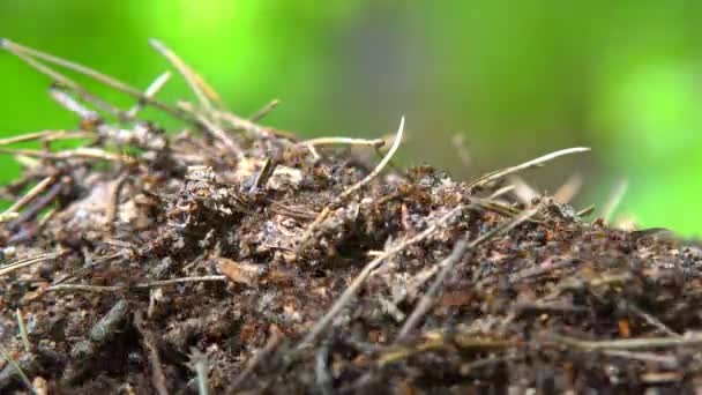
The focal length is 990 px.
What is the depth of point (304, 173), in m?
0.248
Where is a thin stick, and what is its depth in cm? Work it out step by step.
Pixel: (137, 285)
Edge pixels: (45, 290), (225, 278)
Apparent size = sqrt((225 - 45)^2 + (290 - 278)^2) = 180 px
Real size: about 4.2 cm
Depth = focal length * real size / apparent size = 990 * 4.2 / 180 = 23.1 cm
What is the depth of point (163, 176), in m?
0.286
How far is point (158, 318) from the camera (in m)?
0.227
